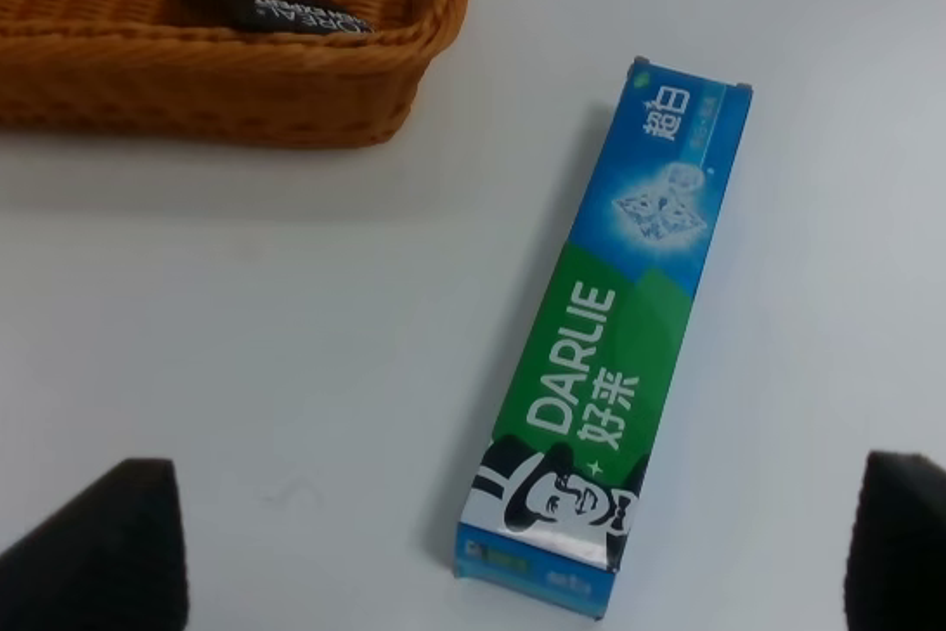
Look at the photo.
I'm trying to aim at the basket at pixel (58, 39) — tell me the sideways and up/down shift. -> Left by 6.9 in; up by 0.1 in
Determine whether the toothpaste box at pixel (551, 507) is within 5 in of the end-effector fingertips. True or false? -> False
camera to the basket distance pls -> About 16.4 in
